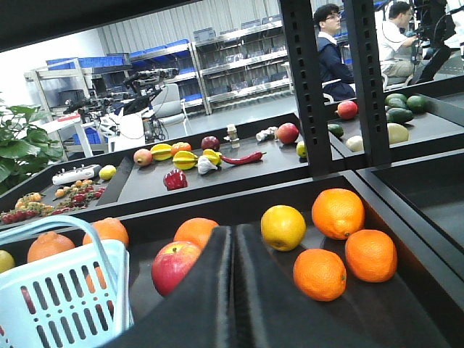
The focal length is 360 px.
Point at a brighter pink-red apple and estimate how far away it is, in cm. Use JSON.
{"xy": [175, 260], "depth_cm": 56.3}
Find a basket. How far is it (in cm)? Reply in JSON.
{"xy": [52, 311], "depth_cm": 50.0}
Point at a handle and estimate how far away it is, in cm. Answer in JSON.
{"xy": [47, 222], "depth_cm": 34.9}
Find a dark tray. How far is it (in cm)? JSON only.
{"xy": [423, 188], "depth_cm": 75.5}
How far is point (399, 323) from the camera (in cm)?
44.5
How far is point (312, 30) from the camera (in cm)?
71.2
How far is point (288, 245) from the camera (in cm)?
63.2
